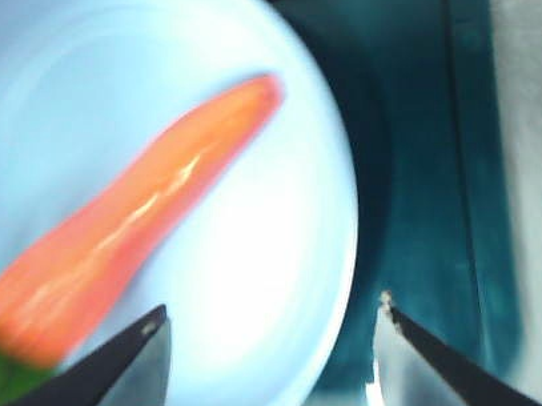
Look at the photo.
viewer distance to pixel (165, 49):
21 cm
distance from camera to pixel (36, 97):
24 cm
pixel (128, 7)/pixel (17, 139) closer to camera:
pixel (128, 7)
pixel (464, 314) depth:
19 cm
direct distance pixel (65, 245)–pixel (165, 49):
8 cm
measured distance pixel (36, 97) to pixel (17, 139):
2 cm
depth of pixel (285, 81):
19 cm
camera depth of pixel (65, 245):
21 cm
